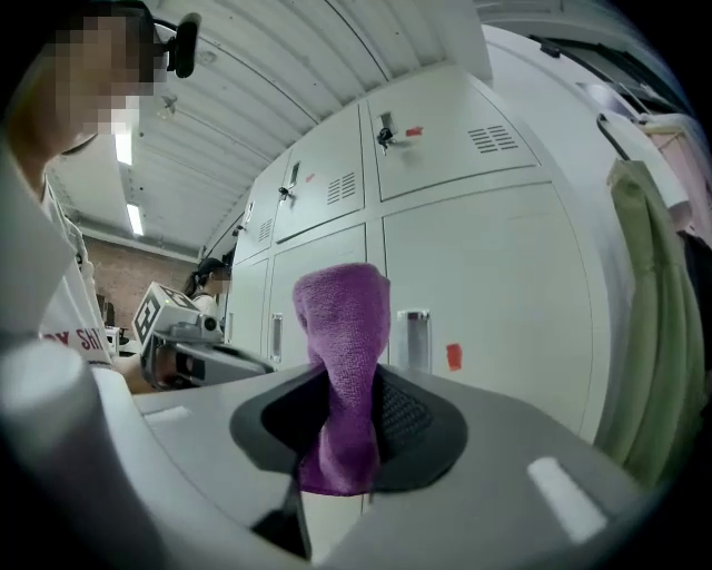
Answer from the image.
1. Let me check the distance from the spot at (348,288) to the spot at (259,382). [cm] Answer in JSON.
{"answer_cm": 7.0}
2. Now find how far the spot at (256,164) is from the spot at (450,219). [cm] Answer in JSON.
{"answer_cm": 228.1}
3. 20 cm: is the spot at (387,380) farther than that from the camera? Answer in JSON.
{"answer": false}
